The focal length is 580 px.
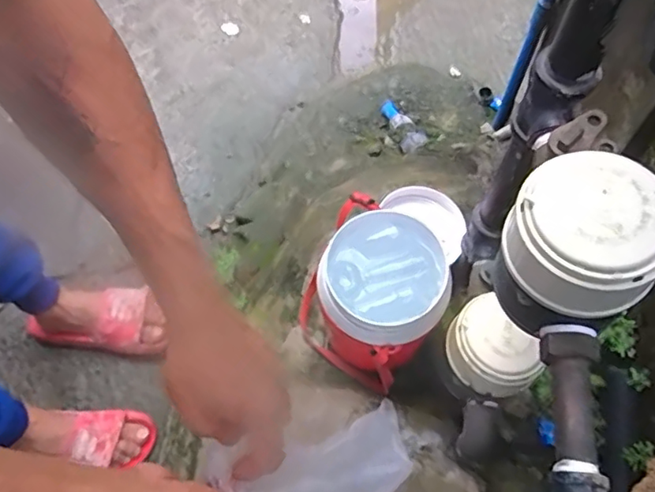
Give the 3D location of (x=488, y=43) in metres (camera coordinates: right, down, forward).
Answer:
(0.367, -0.459, 1.293)

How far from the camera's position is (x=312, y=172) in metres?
1.032

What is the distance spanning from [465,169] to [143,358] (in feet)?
1.942

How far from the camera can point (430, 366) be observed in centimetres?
65.4

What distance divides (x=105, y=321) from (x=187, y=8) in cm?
82.6

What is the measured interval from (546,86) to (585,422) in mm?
218

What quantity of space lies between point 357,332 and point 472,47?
3.257ft

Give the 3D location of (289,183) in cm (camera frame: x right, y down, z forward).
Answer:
(-6.9, -11.3, 104.7)

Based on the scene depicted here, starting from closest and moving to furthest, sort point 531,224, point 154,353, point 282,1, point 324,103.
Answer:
point 531,224, point 154,353, point 324,103, point 282,1

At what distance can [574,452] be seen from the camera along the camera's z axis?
0.308m

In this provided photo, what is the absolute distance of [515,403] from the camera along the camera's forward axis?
0.649 metres

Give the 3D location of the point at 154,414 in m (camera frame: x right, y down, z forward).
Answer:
(-0.274, 0.266, 0.930)

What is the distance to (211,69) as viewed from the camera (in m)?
1.271

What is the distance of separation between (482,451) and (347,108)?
79.2 cm

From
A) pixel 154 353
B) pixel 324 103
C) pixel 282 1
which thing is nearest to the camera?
pixel 154 353

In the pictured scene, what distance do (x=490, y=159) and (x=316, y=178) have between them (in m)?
0.314

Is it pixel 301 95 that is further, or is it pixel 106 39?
pixel 301 95

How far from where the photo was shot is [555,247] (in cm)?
28.7

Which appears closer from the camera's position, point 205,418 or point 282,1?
point 205,418

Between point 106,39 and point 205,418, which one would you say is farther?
point 205,418

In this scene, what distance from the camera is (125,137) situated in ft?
1.110

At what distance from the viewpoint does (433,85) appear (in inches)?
46.39

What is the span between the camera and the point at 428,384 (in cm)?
63.8
